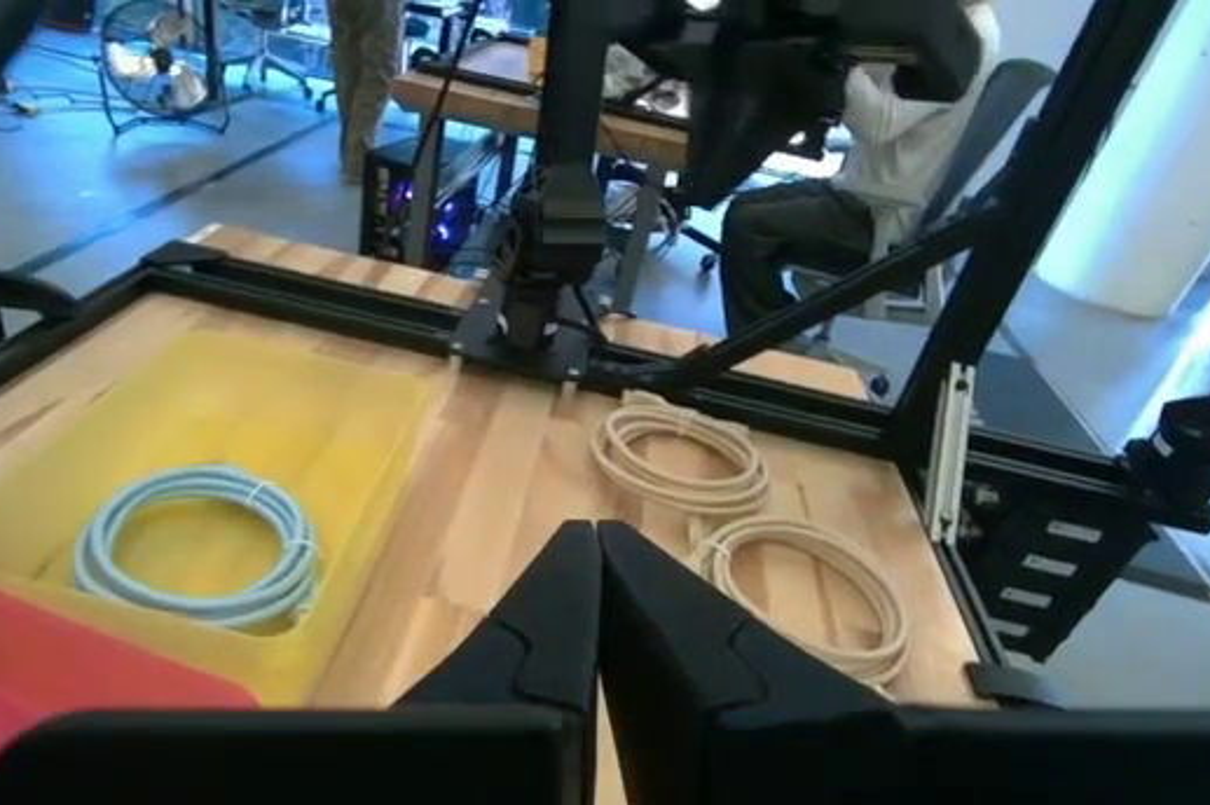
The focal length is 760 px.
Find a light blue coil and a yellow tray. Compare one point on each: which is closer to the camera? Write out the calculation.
Light blue coil: at (282, 595), depth ≈ 42.1 cm
Yellow tray: at (256, 406), depth ≈ 59.7 cm
Comparison: 42.1 < 59.7
Answer: light blue coil
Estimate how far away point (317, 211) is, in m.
3.397
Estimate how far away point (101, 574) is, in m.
0.398
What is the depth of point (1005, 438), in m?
0.715
